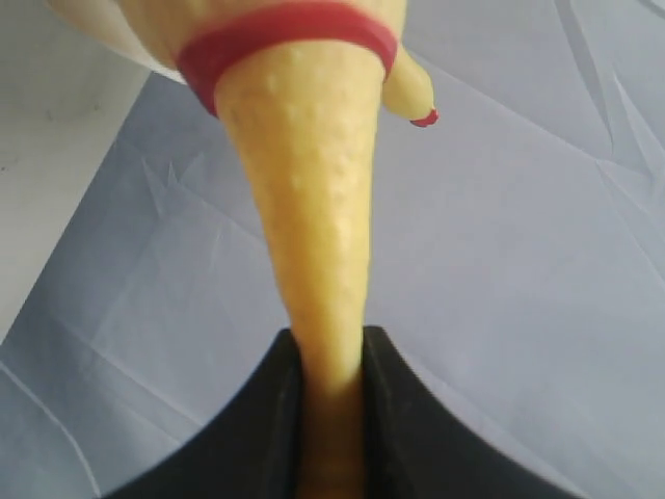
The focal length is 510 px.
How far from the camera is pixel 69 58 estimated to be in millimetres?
366

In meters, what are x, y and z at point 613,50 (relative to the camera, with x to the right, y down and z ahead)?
(0.258, -0.162, 0.471)

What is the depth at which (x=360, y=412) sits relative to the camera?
101 mm

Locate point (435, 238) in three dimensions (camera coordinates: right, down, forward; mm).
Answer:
(103, 10, 502)

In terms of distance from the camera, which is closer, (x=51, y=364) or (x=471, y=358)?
(x=471, y=358)

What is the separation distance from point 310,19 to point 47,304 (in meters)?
0.67

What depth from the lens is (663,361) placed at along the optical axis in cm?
44.8

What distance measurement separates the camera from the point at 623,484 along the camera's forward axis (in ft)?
1.48

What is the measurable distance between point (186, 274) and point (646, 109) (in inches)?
19.32

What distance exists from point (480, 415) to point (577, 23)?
0.38m

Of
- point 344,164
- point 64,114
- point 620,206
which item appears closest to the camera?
point 344,164

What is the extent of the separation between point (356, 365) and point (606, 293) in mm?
437

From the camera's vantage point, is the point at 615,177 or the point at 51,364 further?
the point at 51,364

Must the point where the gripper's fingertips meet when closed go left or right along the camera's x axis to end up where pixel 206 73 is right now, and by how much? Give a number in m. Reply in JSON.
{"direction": "left", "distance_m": 0.023}

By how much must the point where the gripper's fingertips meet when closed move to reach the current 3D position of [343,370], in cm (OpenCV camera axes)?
(0.3, -0.5, -2.4)

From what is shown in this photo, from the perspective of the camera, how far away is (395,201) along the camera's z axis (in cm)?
51.4

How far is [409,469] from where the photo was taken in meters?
0.06

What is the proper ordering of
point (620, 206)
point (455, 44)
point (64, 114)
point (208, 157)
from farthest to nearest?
point (208, 157)
point (455, 44)
point (620, 206)
point (64, 114)

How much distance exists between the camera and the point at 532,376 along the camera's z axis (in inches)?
18.74

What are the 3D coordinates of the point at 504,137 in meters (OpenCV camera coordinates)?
(0.165, -0.086, 0.489)

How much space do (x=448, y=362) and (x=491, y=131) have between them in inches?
8.90

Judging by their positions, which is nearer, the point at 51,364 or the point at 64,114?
the point at 64,114

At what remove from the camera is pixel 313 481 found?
9.7 centimetres

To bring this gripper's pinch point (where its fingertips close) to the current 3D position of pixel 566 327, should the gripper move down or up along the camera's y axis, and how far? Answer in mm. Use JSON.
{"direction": "down", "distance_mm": 59}

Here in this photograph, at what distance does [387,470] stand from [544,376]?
0.45m

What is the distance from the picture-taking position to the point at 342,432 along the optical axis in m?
0.10

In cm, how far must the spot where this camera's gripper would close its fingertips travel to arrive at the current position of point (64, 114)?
36.2
